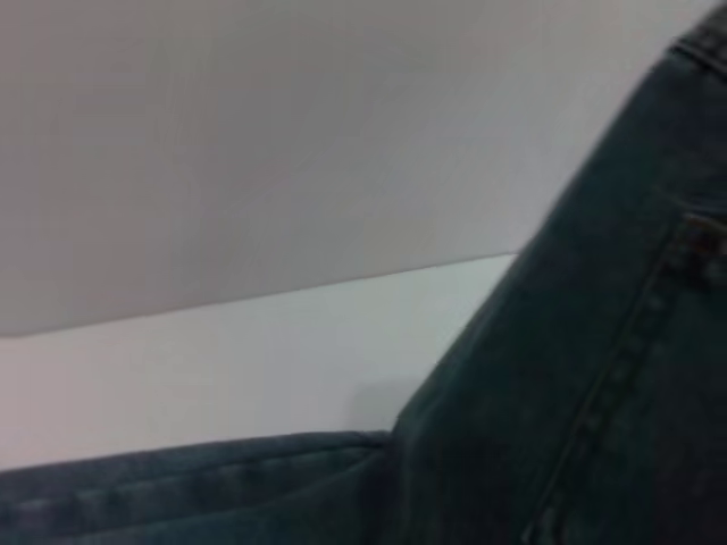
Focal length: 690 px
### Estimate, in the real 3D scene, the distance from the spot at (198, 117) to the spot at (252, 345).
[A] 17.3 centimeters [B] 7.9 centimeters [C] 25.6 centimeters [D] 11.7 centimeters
D

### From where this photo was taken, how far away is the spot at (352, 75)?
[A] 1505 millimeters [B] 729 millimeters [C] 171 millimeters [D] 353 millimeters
D

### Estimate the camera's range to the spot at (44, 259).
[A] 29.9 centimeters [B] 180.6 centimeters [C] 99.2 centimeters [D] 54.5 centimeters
A

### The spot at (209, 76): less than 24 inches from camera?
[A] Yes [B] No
A

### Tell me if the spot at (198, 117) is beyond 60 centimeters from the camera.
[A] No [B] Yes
A

